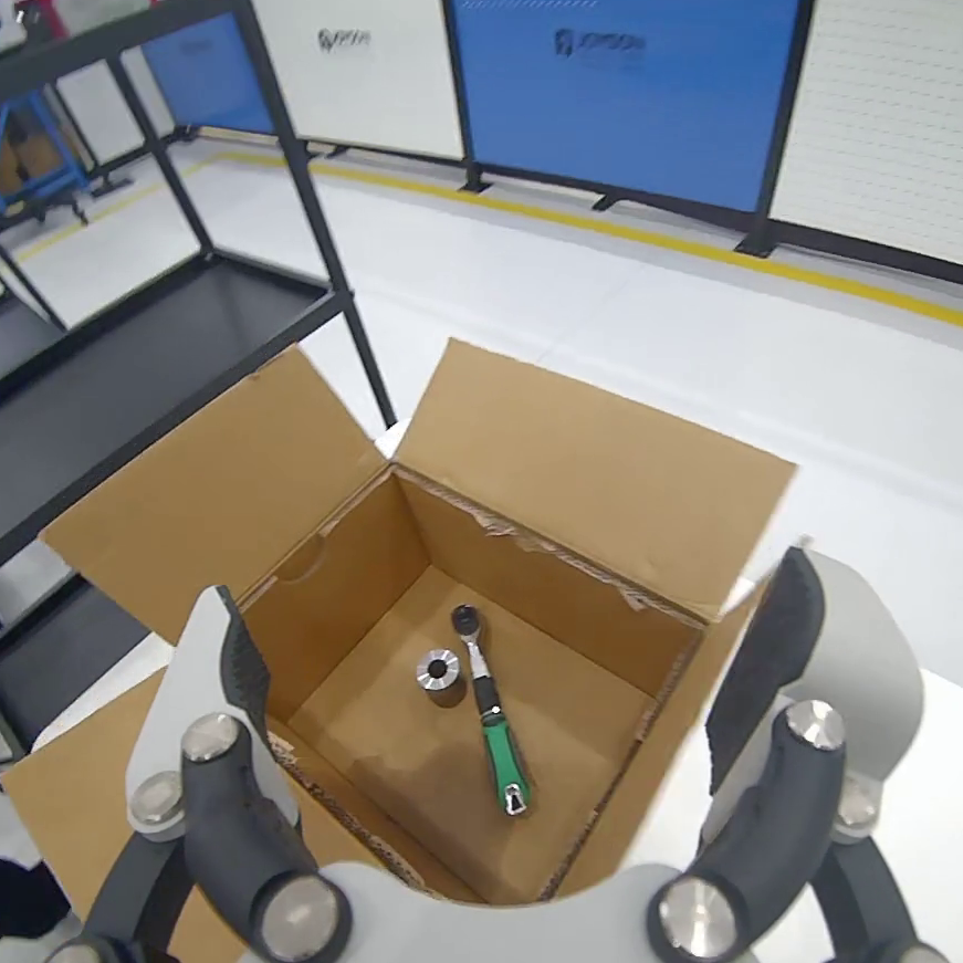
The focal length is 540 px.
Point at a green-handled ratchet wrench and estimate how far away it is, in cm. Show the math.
Pixel: (490, 715)
Edge pixels: (458, 607), (520, 815)
Apparent size = √((520 - 458)² + (815 - 607)²) = 217 px
Physical size ≈ 18.6 cm
Depth = focal length × physical size / apparent size = 540 × 18.6 / 217 = 46.3 cm
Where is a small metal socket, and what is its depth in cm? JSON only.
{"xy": [440, 669], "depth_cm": 46.9}
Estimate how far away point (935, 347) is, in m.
1.632
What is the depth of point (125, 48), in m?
0.441
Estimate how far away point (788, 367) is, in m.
1.649
